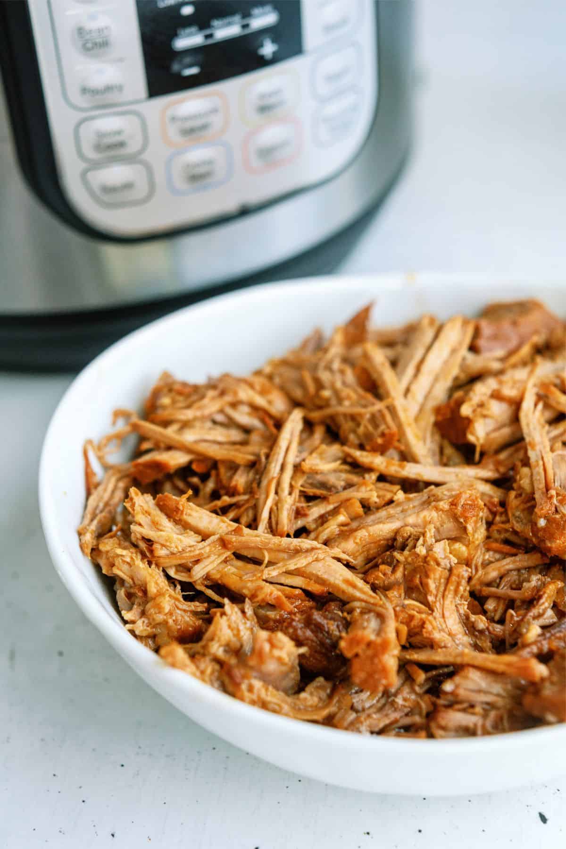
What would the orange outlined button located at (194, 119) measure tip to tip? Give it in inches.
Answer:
That's around 1.0 in.
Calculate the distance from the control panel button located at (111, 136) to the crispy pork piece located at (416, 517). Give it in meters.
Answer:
That's roughly 0.186 m.
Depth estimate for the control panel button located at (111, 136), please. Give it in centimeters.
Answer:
I'd estimate 49.7 cm.
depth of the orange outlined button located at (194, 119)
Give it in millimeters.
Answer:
Somewhere near 505 mm.
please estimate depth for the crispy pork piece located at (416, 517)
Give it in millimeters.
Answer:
Depth: 434 mm.
